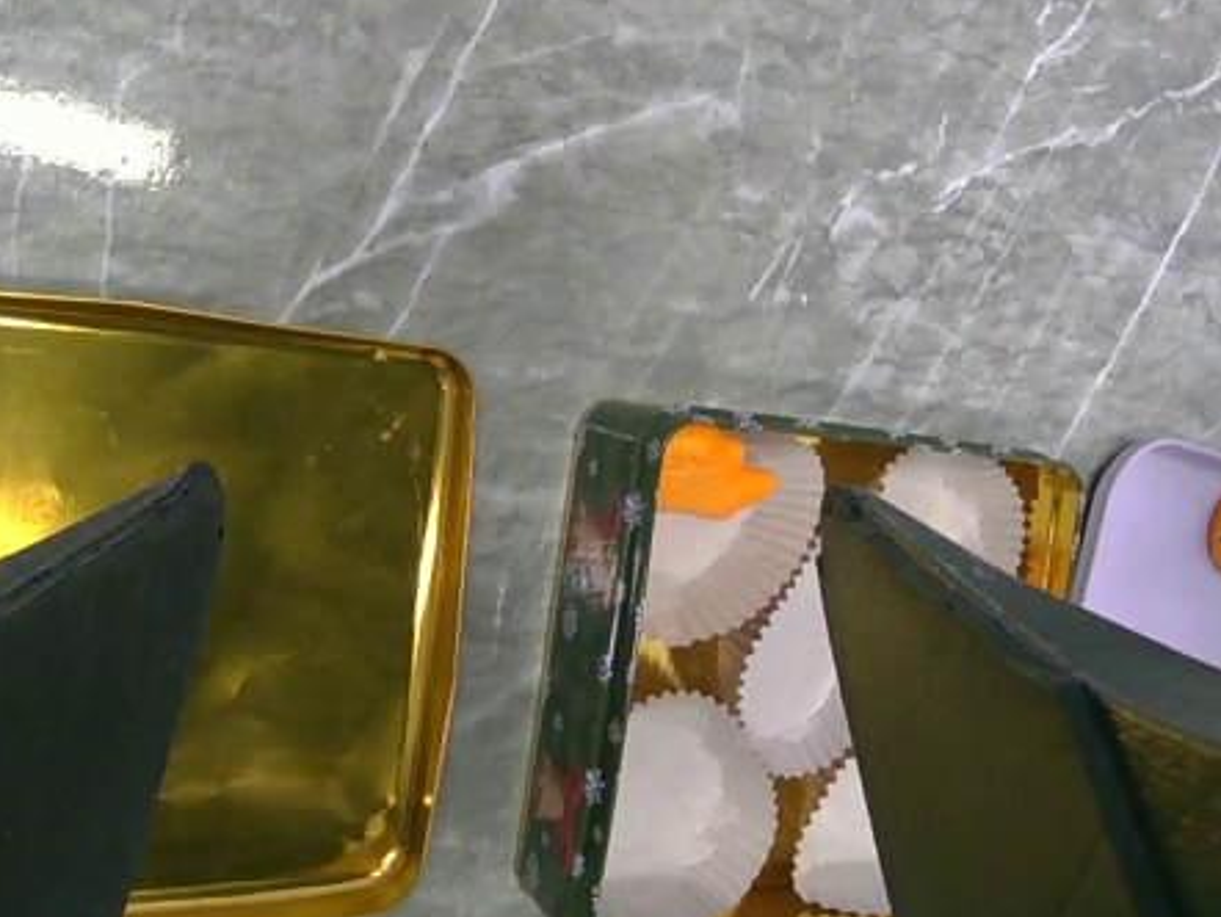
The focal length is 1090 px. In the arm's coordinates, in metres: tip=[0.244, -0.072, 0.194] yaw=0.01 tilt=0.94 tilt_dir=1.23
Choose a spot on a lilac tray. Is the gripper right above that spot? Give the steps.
Lilac tray: at (1150, 575)
Going straight down, the gripper lands at: (284, 420)
Offset right in the picture ≈ 0.364 m
Offset up in the picture ≈ -0.075 m
Picture right, in the arm's axes = (cos(yaw), sin(yaw)) = (cos(0.01), sin(0.01)) = (1.000, 0.010)
Picture up, in the arm's axes = (-sin(yaw), cos(yaw)) = (-0.010, 1.000)
Move = offset right · picture right + offset up · picture up = 0.364 · (1.000, 0.010) + (-0.075) · (-0.010, 1.000) = (0.365, -0.071) m
Goal = tip + move = (0.244, -0.072) + (0.365, -0.071) = (0.609, -0.143) m
Length of the move = √(0.365² + (-0.071)²) = 0.372 m
Lined up (within 0.02 m)? 0.372 ≥ 0.02, so no
